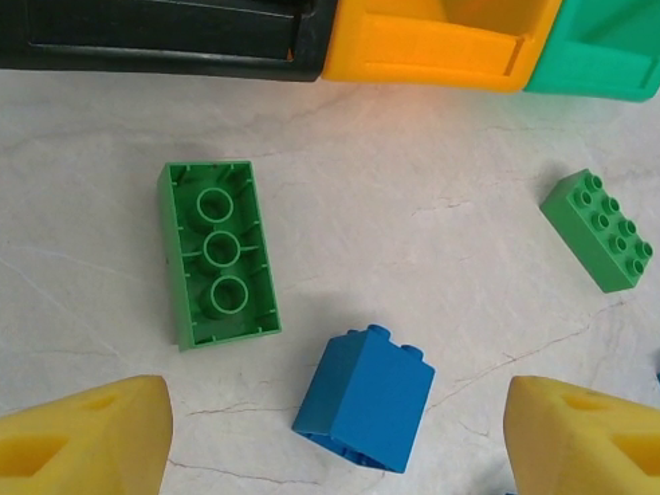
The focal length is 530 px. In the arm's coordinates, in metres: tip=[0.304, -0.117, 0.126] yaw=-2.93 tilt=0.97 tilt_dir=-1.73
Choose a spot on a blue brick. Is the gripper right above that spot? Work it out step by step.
Blue brick: at (364, 403)
Spot straight below the gripper: (189, 423)
Error right in the image: about 0.051 m
Error up in the image: about 0.005 m
Image right, in the arm's axes = (cos(yaw), sin(yaw)) = (cos(-2.93), sin(-2.93)) = (-0.978, -0.210)
Image up, in the arm's axes = (-sin(yaw), cos(yaw)) = (0.210, -0.978)
Move = error right * image right + error up * image up = 0.051 * (-0.978, -0.210) + 0.005 * (0.210, -0.978) = (-0.049, -0.016) m
New position = tip + move = (0.304, -0.117) + (-0.049, -0.016) = (0.255, -0.133) m
Length of the move = sqrt((-0.049)^2 + (-0.016)^2) = 0.052 m
Lined up (within 0.02 m)? 0.052 >= 0.02, so no
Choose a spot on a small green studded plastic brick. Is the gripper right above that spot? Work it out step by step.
Small green studded plastic brick: at (605, 242)
Spot straight below the gripper: (189, 423)
Error right in the image: about 0.210 m
Error up in the image: about 0.092 m
Image right, in the arm's axes = (cos(yaw), sin(yaw)) = (cos(-2.93), sin(-2.93)) = (-0.978, -0.210)
Image up, in the arm's axes = (-sin(yaw), cos(yaw)) = (0.210, -0.978)
Move = error right * image right + error up * image up = 0.210 * (-0.978, -0.210) + 0.092 * (0.210, -0.978) = (-0.186, -0.134) m
New position = tip + move = (0.304, -0.117) + (-0.186, -0.134) = (0.118, -0.251) m
Length of the move = sqrt((-0.186)^2 + (-0.134)^2) = 0.229 m
Lined up (within 0.02 m)? 0.229 >= 0.02, so no
